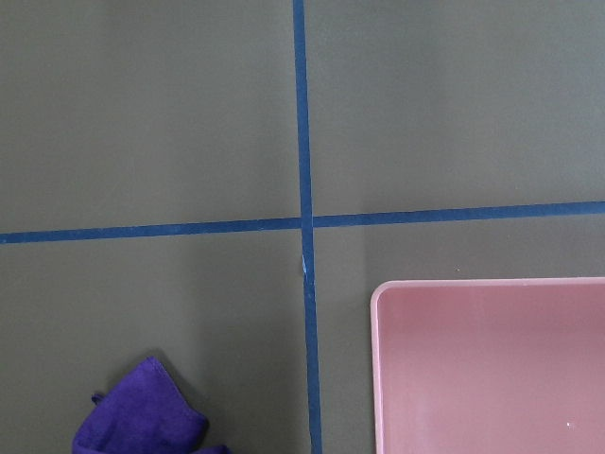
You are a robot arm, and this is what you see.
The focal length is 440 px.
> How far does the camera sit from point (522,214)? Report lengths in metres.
0.366 metres
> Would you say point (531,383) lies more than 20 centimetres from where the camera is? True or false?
true
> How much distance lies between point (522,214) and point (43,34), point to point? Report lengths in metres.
0.472 metres
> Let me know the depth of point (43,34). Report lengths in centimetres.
42.1 centimetres
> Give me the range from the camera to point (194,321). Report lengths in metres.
0.389 metres
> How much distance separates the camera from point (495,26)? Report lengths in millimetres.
379 millimetres
